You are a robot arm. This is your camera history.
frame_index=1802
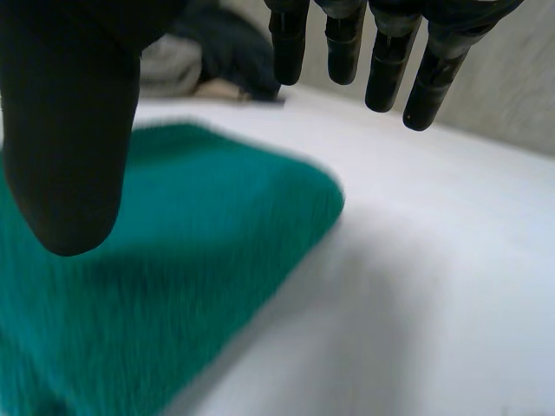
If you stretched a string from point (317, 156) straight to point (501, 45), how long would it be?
Roughly 38.2 cm.
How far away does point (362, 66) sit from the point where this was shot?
Roughly 66.8 cm.
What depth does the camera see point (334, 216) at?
Roughly 24.9 cm.
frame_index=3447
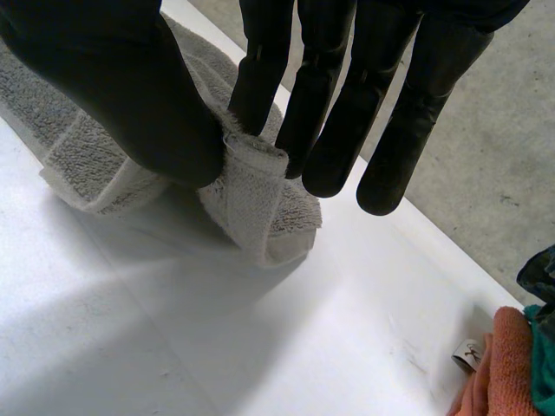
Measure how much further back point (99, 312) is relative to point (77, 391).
Roughly 2.6 cm.
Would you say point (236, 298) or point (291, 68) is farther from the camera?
Point (291, 68).
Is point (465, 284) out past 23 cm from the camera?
Yes.
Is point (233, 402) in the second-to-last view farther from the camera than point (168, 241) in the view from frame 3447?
No.
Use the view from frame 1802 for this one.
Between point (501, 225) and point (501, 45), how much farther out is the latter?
Roughly 22.3 cm.
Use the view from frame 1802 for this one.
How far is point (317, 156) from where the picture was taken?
Roughly 38.6 cm.
